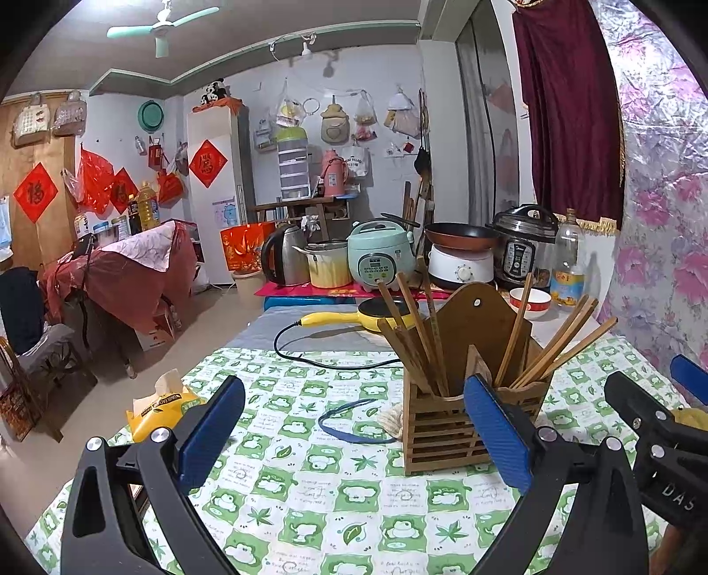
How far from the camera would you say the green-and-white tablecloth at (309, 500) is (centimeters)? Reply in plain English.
Close to 22.5cm.

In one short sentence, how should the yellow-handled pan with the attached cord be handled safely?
It should be lifted by its handle once it is unplugged and cool, with care taken not to pull on the cord.

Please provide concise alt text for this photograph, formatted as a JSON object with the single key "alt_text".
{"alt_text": "Robotic grippers above a patterned tablecloth in a home, with kitchen appliances and household items in the background."}

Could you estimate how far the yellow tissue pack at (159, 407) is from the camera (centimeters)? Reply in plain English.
25.1cm or so.

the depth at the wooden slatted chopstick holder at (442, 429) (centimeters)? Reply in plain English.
The depth is 23.0cm.

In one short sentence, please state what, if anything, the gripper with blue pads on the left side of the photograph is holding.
The gripper does not appear to be holding anything, as its jaws are open.

